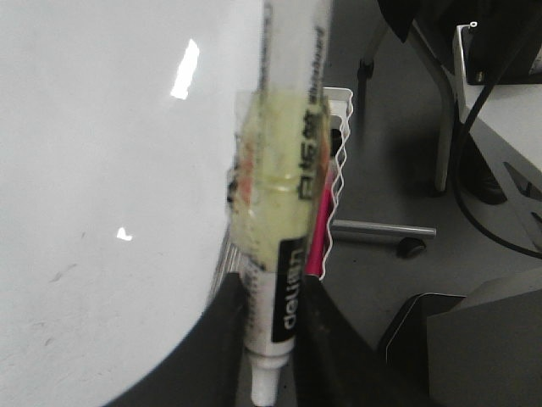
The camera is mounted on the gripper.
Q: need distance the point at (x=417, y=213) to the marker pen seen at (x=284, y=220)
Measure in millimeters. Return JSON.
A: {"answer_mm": 1143}
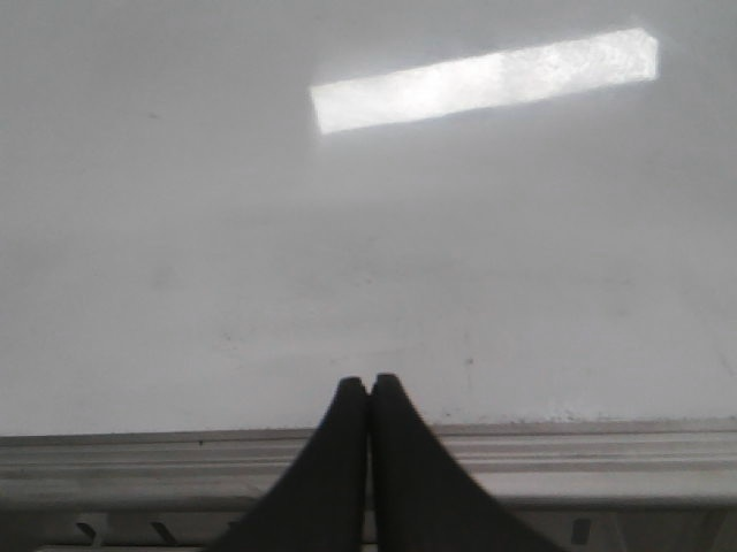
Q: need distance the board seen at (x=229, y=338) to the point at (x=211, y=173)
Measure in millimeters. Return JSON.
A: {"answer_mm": 58}
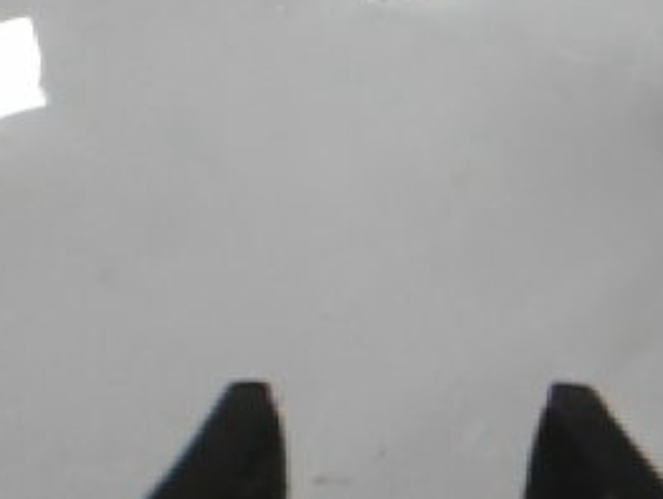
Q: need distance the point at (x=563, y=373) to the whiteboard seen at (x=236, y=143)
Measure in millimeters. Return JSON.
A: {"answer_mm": 121}
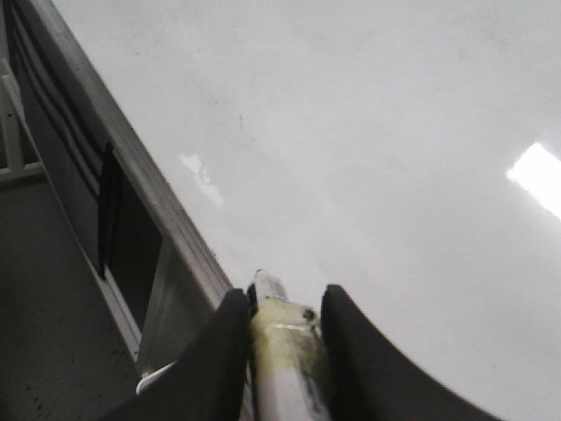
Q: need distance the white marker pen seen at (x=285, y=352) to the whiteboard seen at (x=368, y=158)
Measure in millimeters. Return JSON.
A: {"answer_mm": 203}
